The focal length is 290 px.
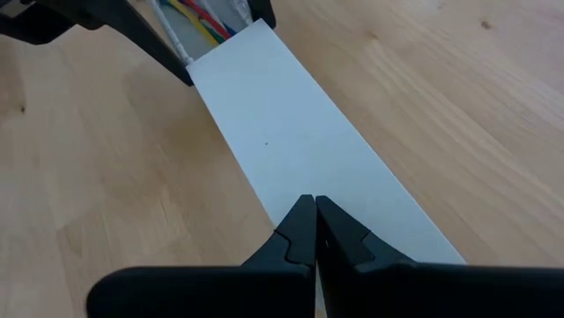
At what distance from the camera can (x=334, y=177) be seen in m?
0.121

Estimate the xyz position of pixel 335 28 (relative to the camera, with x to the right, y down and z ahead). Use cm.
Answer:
(4.1, -10.5, 22.9)

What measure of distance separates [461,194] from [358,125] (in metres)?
0.074

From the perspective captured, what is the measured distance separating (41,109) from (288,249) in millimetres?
318

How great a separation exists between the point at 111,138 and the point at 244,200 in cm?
13.5

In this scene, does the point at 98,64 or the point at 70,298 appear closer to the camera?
the point at 70,298

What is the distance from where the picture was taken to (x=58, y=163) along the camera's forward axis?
242mm

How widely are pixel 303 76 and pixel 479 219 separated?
125 mm

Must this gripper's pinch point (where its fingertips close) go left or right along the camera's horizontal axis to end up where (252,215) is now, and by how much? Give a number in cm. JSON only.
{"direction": "left", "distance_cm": 3.1}

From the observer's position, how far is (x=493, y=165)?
16.6cm

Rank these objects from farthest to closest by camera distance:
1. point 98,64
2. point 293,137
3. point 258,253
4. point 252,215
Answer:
point 98,64 > point 252,215 > point 293,137 > point 258,253

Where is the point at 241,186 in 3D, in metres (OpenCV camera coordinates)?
(-0.029, 0.018, 0.197)

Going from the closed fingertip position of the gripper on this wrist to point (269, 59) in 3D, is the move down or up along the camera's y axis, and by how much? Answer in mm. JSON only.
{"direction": "up", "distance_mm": 72}

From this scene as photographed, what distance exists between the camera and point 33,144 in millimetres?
256

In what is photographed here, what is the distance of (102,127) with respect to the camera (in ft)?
0.806

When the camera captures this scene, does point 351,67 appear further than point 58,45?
No

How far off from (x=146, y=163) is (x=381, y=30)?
20.8 centimetres

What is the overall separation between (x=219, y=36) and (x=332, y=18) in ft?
0.366

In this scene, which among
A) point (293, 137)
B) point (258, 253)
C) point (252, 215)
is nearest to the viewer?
point (258, 253)

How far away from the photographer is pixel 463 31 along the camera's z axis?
20.3 centimetres

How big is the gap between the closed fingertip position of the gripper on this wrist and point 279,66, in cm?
7.9

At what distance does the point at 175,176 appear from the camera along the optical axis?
8.35 inches

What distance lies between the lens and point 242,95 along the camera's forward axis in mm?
148

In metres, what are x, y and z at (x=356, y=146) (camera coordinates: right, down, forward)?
(0.031, -0.006, 0.124)

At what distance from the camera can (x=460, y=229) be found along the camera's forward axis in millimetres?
158

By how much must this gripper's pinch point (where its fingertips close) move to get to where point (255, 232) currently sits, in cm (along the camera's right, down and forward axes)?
(-2.9, 2.8, 7.4)

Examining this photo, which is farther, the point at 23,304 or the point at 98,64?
the point at 98,64
